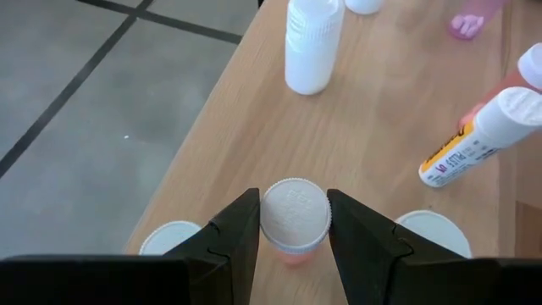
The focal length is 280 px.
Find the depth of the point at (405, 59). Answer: In this image, the depth of the point at (405, 59) is roughly 8.0 in.
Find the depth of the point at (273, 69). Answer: In this image, the depth of the point at (273, 69) is roughly 8.2 in.
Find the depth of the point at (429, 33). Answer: In this image, the depth of the point at (429, 33) is roughly 8.4 in.
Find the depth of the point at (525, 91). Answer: In this image, the depth of the point at (525, 91) is roughly 4.1 in.
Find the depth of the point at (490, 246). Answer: In this image, the depth of the point at (490, 246) is roughly 5.8 in.
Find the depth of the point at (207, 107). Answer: In this image, the depth of the point at (207, 107) is roughly 7.6 in.
